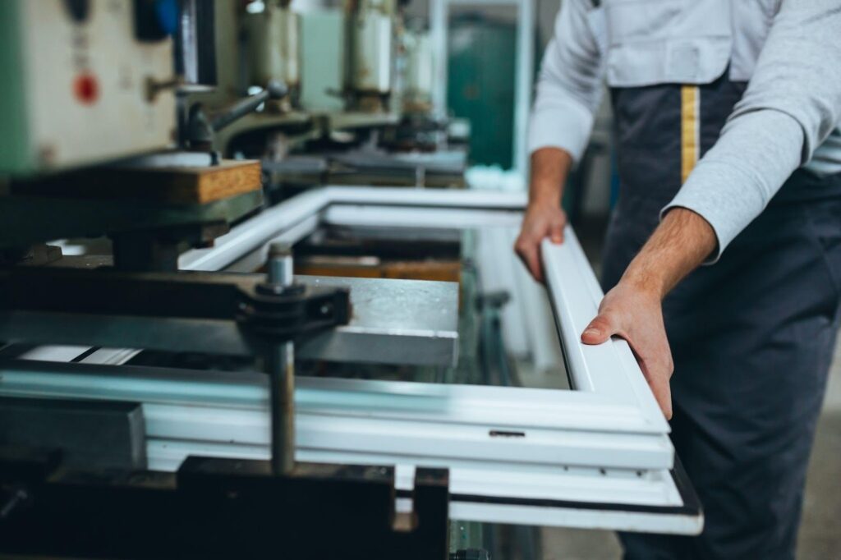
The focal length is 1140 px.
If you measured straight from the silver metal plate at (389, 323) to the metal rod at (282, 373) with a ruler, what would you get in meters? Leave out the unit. 0.15
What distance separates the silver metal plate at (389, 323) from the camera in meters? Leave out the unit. 1.34
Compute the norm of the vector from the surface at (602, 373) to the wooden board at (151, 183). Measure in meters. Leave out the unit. 0.62
